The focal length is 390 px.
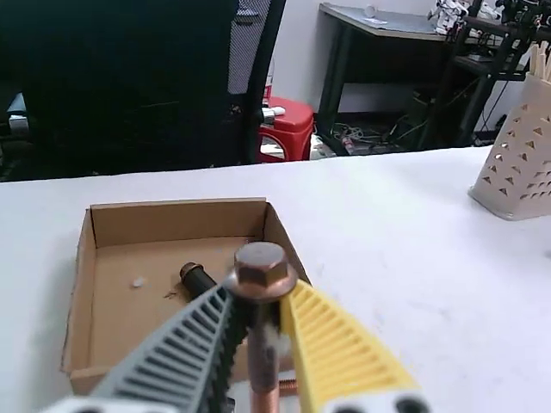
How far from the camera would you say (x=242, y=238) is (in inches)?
15.51

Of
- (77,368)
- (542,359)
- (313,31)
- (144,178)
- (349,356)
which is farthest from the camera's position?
(313,31)

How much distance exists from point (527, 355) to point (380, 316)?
5.03 inches

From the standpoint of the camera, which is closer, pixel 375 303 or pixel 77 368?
pixel 77 368

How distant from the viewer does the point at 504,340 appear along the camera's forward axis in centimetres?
34.1

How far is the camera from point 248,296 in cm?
11.3

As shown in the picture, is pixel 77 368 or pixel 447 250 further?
pixel 447 250

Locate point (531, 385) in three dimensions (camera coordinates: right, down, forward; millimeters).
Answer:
(203, 140, 306)

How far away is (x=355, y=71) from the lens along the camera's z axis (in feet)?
6.68

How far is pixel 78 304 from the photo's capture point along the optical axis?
0.26 m

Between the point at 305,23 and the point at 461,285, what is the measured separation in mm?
1844

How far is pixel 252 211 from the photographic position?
37.9 centimetres

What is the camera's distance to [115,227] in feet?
1.13

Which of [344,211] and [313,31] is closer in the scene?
[344,211]

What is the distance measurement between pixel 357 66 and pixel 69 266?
195.7cm

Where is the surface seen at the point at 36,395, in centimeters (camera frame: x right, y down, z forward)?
(-14.8, 11.7, 24.0)

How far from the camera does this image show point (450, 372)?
302 mm

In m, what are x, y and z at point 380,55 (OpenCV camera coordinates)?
(0.551, -0.788, 2.027)

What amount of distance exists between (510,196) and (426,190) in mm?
105

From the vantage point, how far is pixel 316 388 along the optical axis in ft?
0.27

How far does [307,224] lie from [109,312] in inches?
8.88

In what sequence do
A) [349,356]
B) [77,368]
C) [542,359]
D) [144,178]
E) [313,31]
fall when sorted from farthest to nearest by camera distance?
[313,31] → [144,178] → [542,359] → [77,368] → [349,356]

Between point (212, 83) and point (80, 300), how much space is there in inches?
19.20
